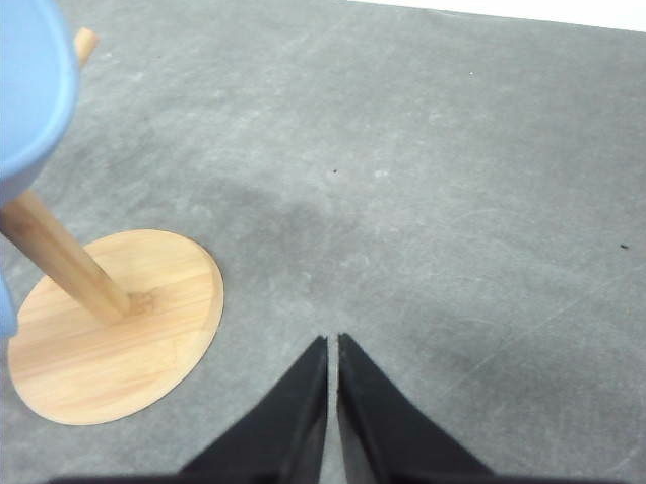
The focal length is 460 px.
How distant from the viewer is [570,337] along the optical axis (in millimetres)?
285

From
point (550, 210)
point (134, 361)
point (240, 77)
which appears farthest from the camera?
point (240, 77)

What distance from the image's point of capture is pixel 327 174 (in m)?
0.404

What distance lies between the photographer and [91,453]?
280 mm

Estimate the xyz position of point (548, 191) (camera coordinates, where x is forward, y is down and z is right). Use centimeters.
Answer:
(35.8, -4.0, 17.7)

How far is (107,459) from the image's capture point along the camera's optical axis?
0.277 metres

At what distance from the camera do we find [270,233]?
37.0 cm

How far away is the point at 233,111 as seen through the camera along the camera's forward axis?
482 mm

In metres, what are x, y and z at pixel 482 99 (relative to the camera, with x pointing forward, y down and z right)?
(0.439, -0.136, 0.153)

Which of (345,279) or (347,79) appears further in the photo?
(347,79)

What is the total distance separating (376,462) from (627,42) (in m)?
0.554

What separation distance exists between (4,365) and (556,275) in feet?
1.272

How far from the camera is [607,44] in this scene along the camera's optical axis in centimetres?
46.8

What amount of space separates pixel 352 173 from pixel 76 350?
0.249 meters

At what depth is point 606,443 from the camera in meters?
0.246

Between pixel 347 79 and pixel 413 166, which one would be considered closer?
pixel 413 166

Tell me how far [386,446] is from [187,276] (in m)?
0.285

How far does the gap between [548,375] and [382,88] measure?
31.9cm

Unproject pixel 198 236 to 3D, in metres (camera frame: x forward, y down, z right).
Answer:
(0.378, -0.004, -0.102)

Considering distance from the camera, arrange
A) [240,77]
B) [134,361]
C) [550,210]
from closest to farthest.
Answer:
1. [134,361]
2. [550,210]
3. [240,77]

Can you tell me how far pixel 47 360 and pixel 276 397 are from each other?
11.22 inches

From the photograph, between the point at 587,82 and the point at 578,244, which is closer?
the point at 578,244

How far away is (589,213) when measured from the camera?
0.341 meters
